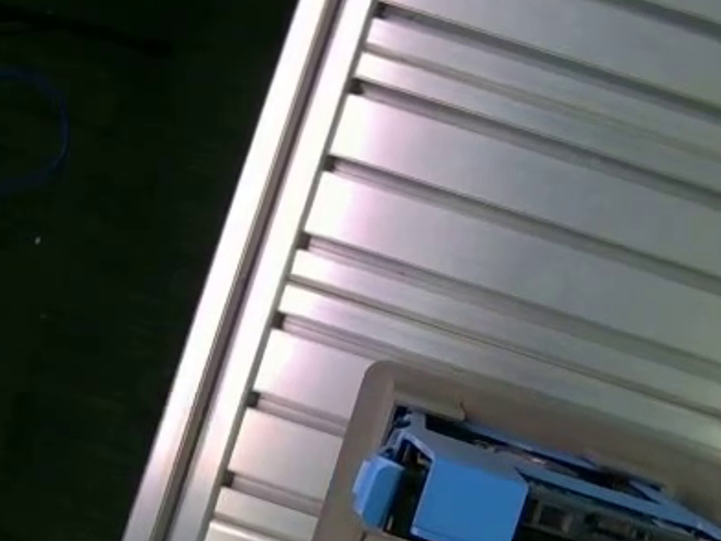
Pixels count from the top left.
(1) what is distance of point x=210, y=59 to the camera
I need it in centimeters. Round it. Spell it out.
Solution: One hundred twenty-two centimetres.
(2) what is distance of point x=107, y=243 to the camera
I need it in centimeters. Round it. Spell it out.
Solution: One hundred twenty-one centimetres.
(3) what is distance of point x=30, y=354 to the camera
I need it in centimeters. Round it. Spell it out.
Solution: One hundred twenty-one centimetres.
